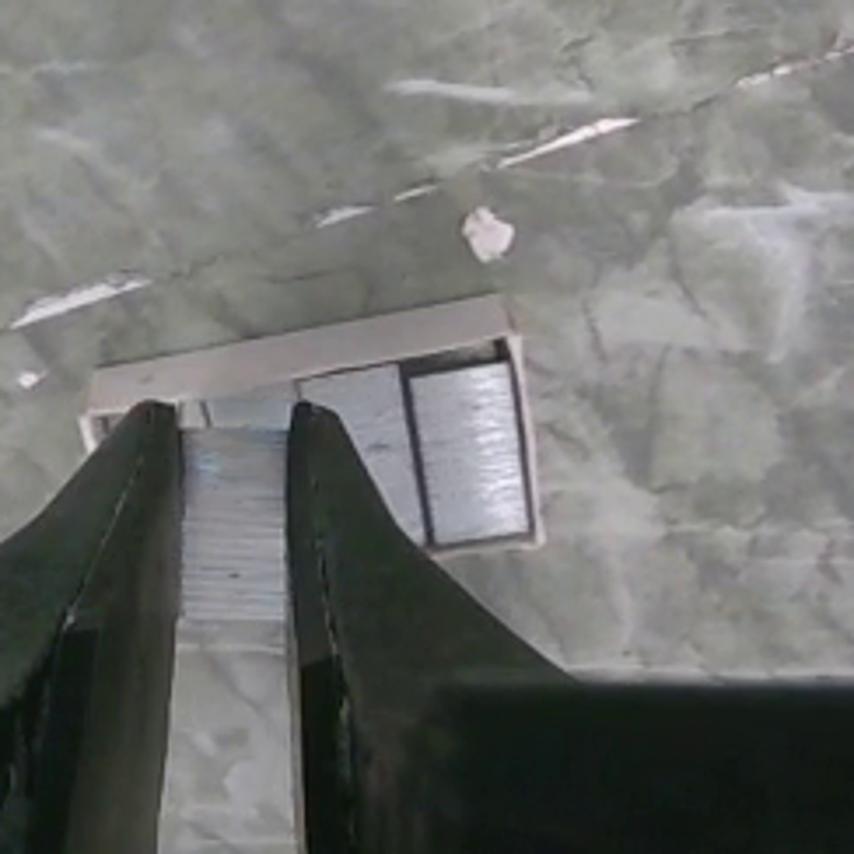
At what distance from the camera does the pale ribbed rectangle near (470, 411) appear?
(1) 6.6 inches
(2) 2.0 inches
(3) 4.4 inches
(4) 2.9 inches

(1) 6.6 inches

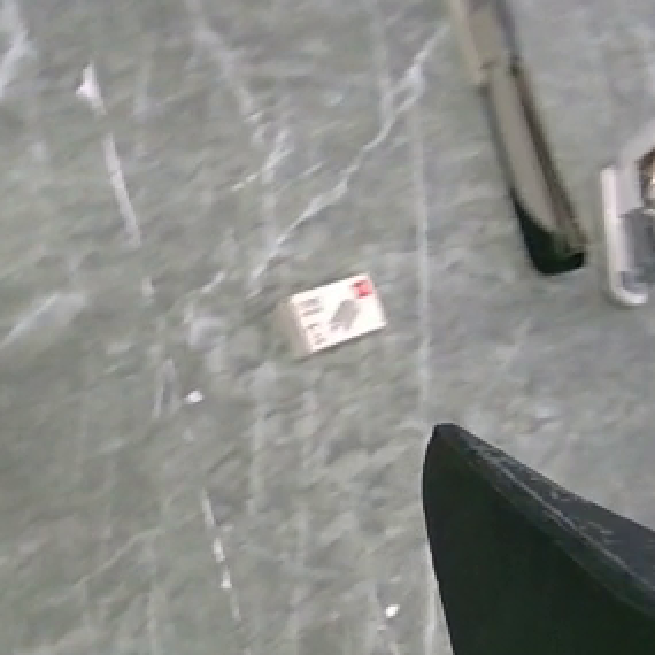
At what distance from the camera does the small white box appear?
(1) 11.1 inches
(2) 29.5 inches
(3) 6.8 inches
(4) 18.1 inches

(4) 18.1 inches

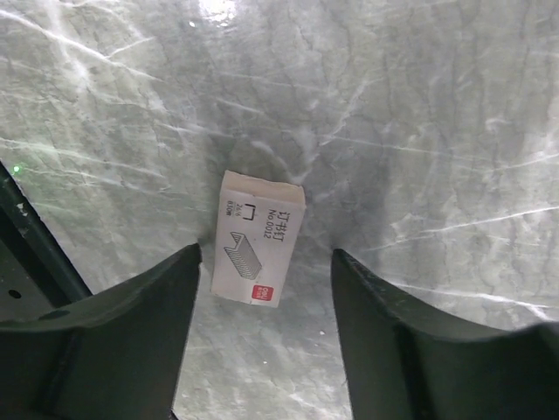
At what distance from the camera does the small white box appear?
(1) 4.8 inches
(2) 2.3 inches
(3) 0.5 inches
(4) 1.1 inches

(1) 4.8 inches

